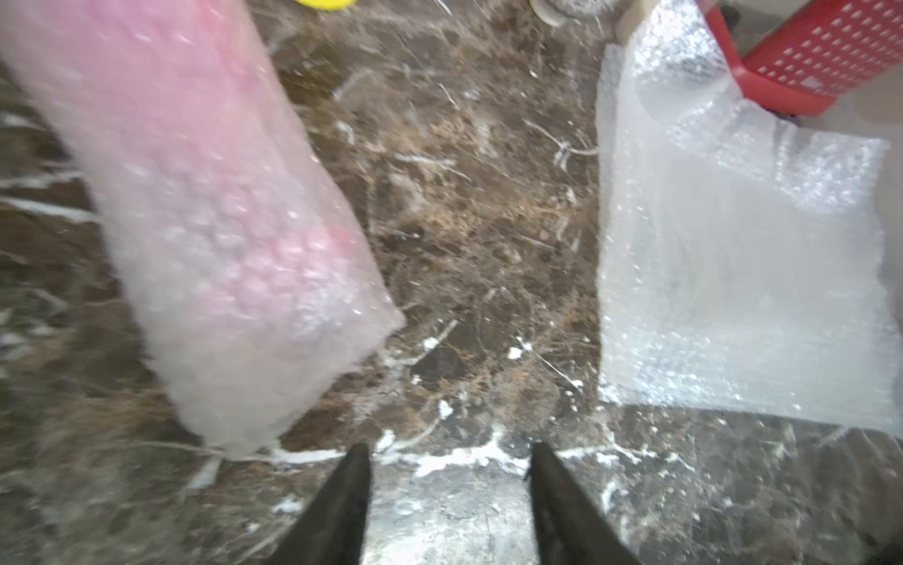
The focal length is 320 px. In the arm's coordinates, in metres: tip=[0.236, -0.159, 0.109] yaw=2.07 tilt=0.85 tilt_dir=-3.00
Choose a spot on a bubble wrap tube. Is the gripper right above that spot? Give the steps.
Bubble wrap tube: at (236, 244)
Going straight down, the gripper lands at: (383, 427)
Error right in the image: about -0.072 m
Error up in the image: about 0.065 m
Image right, in the arm's axes = (cos(yaw), sin(yaw)) = (cos(2.07), sin(2.07)) = (-0.479, 0.878)
Image up, in the arm's axes = (-sin(yaw), cos(yaw)) = (-0.878, -0.479)
Move = error right * image right + error up * image up = -0.072 * (-0.479, 0.878) + 0.065 * (-0.878, -0.479) = (-0.023, -0.094) m
Goal = tip + move = (0.236, -0.159) + (-0.023, -0.094) = (0.213, -0.253) m
Distance to move = sqrt((-0.023)^2 + (-0.094)^2) = 0.097 m
Lined up (within 0.02 m)? 0.097 >= 0.02, so no
